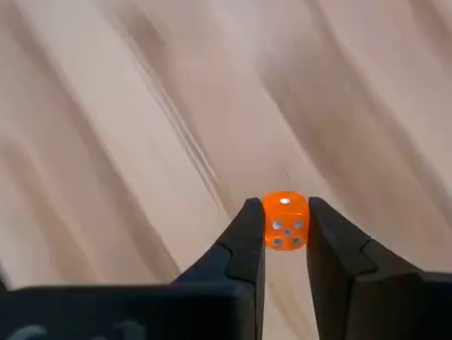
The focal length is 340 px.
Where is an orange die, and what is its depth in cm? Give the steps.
Position in the image: (286, 204)
Edges: (286, 191), (286, 249)
Size in pixels = 249 − 191 = 58 px
Physical size ≈ 1.7 cm
Depth = focal length × physical size / size in pixels = 340 × 1.7 / 58 = 10.0 cm
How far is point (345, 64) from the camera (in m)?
0.159
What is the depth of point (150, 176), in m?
0.177
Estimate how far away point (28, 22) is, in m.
0.184
